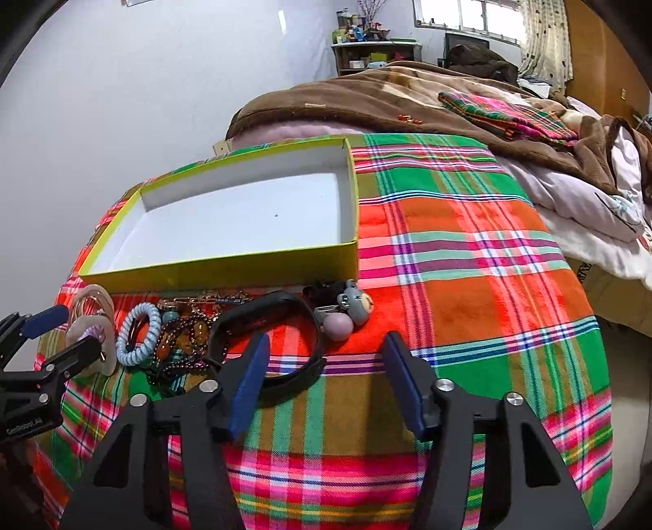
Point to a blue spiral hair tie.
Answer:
[139,334]

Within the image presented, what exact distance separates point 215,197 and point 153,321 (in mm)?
155

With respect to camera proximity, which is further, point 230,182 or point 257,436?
point 230,182

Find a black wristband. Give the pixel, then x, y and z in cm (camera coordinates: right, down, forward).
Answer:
(281, 326), at (-2.4, 3.0, 14.0)

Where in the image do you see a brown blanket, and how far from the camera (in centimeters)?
[408,102], 46.1 centimeters

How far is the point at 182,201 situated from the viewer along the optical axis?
0.262m

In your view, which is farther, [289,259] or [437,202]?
[437,202]

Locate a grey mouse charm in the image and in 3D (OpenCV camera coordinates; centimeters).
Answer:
(355, 306), at (1.6, 1.7, 12.7)

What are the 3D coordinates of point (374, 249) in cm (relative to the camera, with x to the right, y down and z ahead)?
(3.4, -1.6, 16.6)

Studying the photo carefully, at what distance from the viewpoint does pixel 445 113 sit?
1.417ft

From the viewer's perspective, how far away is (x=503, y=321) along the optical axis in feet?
0.378

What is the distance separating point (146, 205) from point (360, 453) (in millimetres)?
360

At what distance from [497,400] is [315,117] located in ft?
1.509

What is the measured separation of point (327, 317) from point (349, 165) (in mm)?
134

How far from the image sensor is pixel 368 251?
166mm

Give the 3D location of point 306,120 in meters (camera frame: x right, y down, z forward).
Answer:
(-0.032, -0.274, 0.391)

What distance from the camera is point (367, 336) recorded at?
0.128 metres

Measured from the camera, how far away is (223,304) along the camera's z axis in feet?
0.496

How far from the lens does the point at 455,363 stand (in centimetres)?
11.0

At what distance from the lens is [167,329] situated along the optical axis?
140mm

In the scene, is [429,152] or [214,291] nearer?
[214,291]
